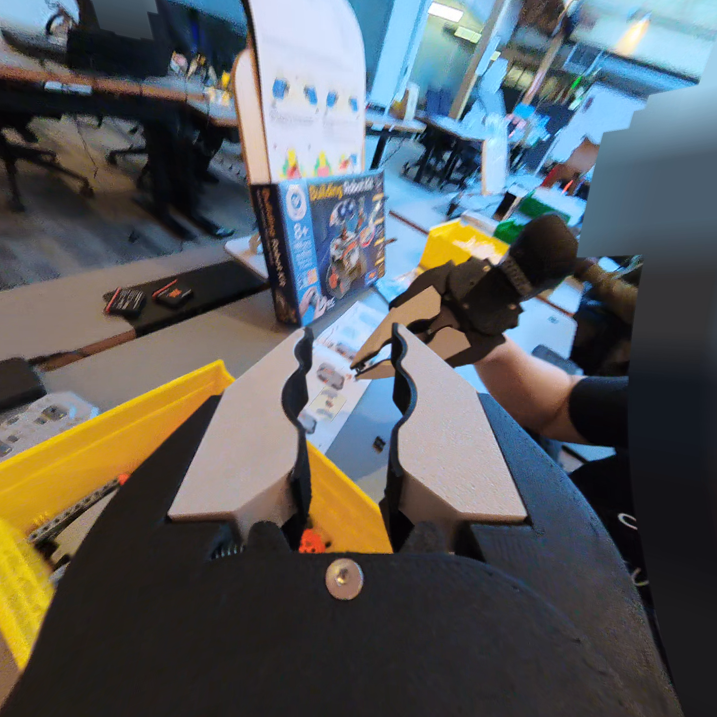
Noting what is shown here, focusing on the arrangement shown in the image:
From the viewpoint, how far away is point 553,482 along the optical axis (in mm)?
69

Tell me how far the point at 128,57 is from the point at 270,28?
1272mm

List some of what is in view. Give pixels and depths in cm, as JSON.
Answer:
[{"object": "yellow plastic parts bin", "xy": [139, 413], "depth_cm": 29.7}, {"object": "open white instruction booklet", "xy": [331, 379], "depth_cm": 50.0}, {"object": "tiny black peg", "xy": [378, 443], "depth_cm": 45.0}, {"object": "grey tabletop", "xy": [172, 356], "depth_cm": 45.0}]

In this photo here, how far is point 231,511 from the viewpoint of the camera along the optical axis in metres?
0.063

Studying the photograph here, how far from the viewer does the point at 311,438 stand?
42.7 centimetres

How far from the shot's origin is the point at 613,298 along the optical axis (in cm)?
114.7

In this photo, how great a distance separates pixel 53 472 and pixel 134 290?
35.0 centimetres

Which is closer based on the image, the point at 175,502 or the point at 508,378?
the point at 175,502

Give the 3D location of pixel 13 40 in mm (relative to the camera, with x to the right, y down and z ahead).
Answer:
(-1160, -1064, 1047)

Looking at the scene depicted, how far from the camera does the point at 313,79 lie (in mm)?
527

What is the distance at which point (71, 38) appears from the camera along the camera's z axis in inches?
40.66

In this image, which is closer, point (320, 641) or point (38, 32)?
point (320, 641)

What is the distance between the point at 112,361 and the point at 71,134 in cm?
321.3

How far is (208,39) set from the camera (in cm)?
246.8

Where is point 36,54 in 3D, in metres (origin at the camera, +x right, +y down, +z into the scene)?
(-1.097, -1.029, 1.061)

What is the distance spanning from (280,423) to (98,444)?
0.290 m

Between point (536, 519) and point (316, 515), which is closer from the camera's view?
point (536, 519)

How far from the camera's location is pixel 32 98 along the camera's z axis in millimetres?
1073
